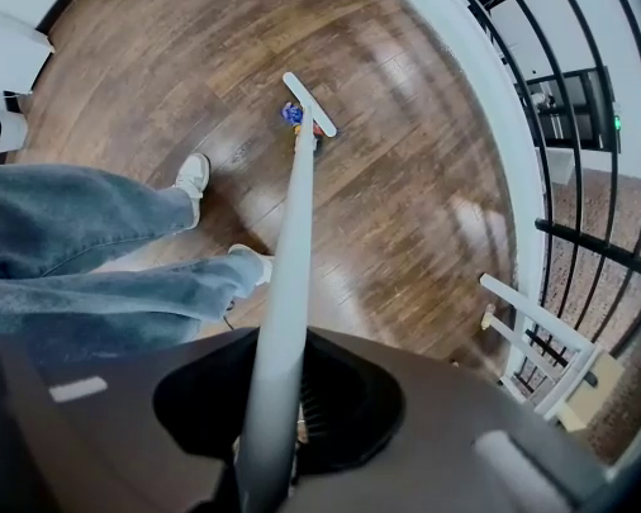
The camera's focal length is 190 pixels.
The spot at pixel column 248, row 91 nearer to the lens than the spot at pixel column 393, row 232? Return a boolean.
True
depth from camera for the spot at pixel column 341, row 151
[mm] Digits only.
594
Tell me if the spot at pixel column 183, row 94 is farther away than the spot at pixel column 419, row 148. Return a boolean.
False
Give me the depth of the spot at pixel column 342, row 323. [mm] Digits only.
904
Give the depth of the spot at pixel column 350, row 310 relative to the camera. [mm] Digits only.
879
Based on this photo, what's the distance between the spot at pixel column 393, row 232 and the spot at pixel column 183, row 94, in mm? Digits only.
932
